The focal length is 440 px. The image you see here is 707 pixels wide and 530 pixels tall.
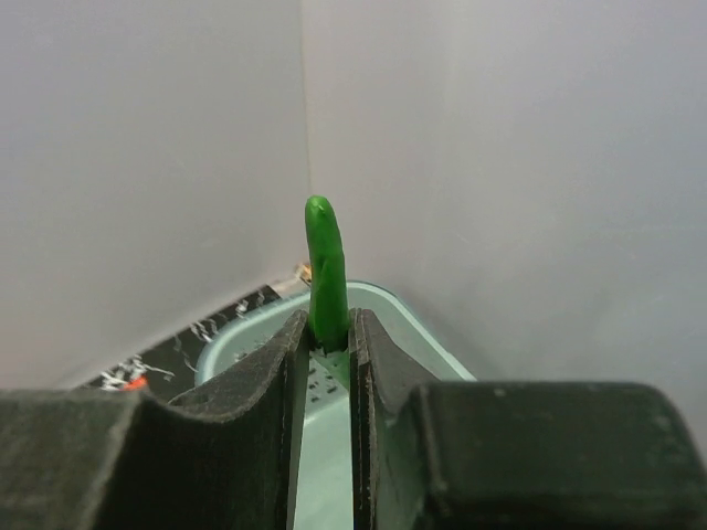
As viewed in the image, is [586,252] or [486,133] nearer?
[586,252]

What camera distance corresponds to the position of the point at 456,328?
480 millimetres

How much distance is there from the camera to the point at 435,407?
0.131 ft

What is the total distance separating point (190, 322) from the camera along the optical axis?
625 mm

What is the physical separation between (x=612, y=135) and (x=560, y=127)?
0.119 feet

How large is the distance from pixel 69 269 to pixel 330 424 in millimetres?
344

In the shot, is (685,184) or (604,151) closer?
(685,184)

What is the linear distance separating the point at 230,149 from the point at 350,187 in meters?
0.156

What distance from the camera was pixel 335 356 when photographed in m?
0.138

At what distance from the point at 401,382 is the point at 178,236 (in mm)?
527

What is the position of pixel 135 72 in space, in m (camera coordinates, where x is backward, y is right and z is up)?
(-0.428, -0.218, 0.196)

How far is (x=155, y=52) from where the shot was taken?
430 mm

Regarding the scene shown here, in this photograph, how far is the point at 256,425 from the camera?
0.072 m

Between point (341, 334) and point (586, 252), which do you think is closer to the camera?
point (341, 334)

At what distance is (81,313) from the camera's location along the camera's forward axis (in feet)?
1.692

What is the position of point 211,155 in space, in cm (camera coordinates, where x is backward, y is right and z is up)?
(-52.3, -17.2, 13.8)

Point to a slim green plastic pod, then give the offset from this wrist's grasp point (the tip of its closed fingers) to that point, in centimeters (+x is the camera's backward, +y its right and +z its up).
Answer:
(322,260), offset (3.0, -0.1, 1.9)

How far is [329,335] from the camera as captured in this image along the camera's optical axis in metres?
0.133

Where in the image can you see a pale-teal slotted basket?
(381, 300)
